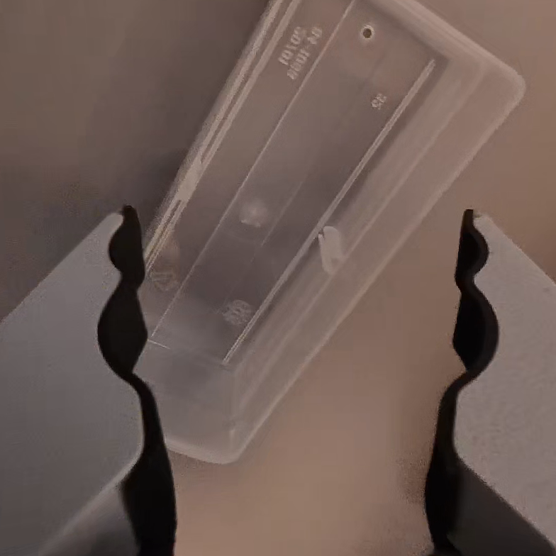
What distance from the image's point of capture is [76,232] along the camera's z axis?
0.183 meters

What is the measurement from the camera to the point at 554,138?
0.168 m

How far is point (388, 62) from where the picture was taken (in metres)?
0.156

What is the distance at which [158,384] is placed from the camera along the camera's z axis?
219 millimetres

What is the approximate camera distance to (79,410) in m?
0.081

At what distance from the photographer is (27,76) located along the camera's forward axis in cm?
15.6

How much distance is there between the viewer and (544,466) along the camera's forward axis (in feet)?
0.230

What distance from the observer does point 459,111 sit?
0.164 metres

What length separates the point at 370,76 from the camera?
15.8 cm
